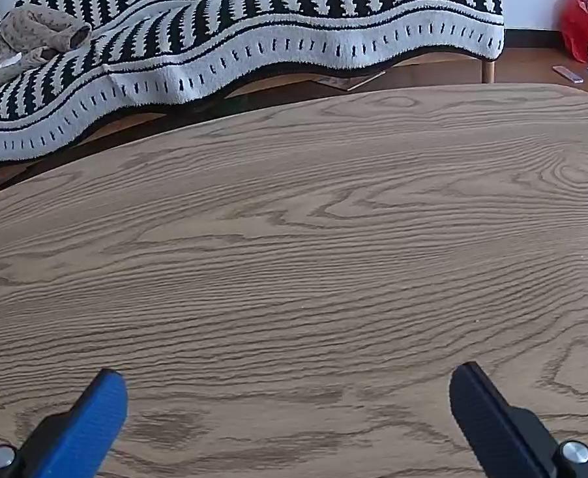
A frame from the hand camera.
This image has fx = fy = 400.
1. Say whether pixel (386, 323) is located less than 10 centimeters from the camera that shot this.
No.
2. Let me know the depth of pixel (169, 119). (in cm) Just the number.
93.0
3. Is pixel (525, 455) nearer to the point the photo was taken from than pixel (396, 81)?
Yes.
